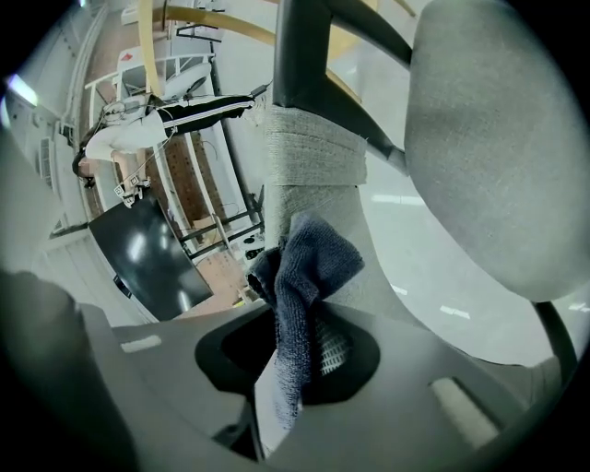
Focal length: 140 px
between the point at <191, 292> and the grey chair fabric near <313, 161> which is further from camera point at <191, 292>
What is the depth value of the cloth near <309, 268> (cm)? 7.5
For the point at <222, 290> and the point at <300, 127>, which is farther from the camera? point at <222, 290>
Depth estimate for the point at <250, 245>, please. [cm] 200.7
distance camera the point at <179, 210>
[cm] 162.3
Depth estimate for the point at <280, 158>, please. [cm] 8.1
